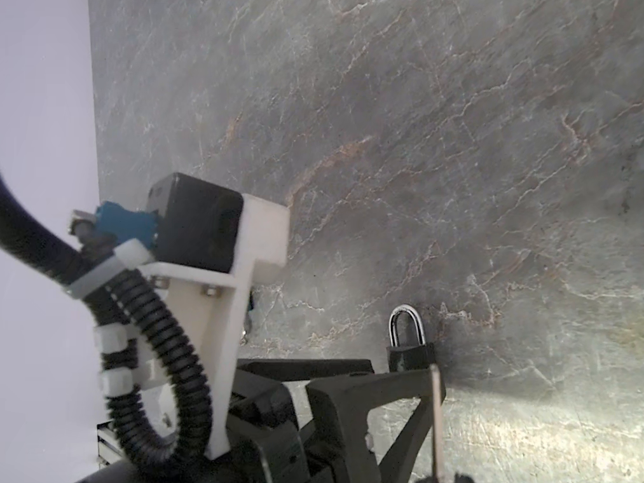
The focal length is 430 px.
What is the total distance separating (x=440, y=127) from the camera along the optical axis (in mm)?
233

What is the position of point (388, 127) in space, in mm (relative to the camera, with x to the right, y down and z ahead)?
(43, -66, 265)

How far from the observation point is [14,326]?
0.76m

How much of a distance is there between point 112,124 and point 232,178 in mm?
352

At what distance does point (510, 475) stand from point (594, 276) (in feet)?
0.35

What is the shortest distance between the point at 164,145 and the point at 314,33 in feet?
0.93

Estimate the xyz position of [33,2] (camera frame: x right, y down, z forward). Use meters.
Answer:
(-0.407, -0.330, 0.795)

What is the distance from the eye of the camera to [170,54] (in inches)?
20.92

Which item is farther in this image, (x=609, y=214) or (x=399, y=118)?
(x=399, y=118)

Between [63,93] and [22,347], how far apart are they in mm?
364

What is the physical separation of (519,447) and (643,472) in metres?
0.06

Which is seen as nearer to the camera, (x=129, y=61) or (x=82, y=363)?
(x=129, y=61)

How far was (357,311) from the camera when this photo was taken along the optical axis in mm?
291

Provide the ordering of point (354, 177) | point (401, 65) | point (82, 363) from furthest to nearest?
1. point (82, 363)
2. point (354, 177)
3. point (401, 65)

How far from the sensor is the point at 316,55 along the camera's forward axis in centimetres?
32.3

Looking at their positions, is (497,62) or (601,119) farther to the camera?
(497,62)

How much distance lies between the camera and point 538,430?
185mm

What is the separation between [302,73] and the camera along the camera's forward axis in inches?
13.30

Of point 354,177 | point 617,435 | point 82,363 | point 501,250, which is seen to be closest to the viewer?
point 617,435

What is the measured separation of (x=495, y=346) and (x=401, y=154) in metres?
0.12

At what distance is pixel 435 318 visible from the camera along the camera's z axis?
0.24m

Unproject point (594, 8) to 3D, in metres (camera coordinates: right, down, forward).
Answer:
(0.116, -0.095, 0.164)

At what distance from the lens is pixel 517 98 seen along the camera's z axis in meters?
0.19
